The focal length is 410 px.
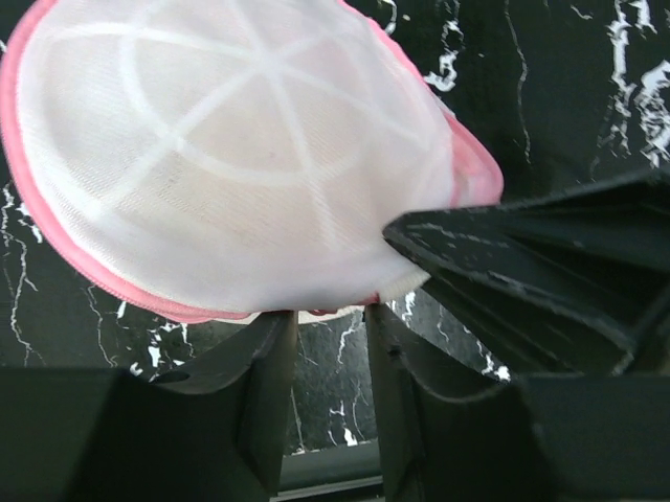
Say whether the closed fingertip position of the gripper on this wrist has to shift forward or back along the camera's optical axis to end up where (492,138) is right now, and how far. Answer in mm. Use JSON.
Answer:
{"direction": "forward", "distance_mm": 103}

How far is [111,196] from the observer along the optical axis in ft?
0.387

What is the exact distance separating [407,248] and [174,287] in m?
0.073

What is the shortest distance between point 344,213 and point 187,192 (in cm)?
4.9

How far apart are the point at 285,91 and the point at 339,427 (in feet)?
0.749

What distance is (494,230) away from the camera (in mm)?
125

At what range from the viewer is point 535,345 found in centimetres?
10.5

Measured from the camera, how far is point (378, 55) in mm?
149

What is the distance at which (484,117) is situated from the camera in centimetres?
25.0

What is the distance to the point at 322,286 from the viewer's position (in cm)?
13.3

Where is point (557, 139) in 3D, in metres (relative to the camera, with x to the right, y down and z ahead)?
(0.138, -0.072, 0.253)

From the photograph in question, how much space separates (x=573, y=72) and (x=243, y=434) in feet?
0.908

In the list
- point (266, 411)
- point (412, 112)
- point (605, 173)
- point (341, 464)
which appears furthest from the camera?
point (341, 464)

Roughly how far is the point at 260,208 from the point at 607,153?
238 millimetres

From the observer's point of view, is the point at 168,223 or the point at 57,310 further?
the point at 57,310

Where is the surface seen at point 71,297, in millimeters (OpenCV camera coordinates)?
(-172, 28, 263)

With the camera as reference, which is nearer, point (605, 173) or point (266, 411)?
point (266, 411)

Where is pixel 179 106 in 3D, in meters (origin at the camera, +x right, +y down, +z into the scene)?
(-0.047, -0.045, 0.122)

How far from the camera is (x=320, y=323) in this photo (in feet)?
0.883

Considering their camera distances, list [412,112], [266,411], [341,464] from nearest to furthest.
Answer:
1. [266,411]
2. [412,112]
3. [341,464]

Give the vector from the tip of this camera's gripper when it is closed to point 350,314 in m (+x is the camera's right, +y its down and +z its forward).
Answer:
(0.011, 0.020, 0.118)

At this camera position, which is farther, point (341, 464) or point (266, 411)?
point (341, 464)

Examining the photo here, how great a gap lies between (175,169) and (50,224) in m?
0.041

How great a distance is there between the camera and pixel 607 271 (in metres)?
0.101

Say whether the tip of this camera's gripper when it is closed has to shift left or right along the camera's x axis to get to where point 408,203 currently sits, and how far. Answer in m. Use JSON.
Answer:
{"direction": "right", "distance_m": 0.027}

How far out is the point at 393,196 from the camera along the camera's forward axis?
13.9 centimetres

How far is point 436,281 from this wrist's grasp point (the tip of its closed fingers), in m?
0.041
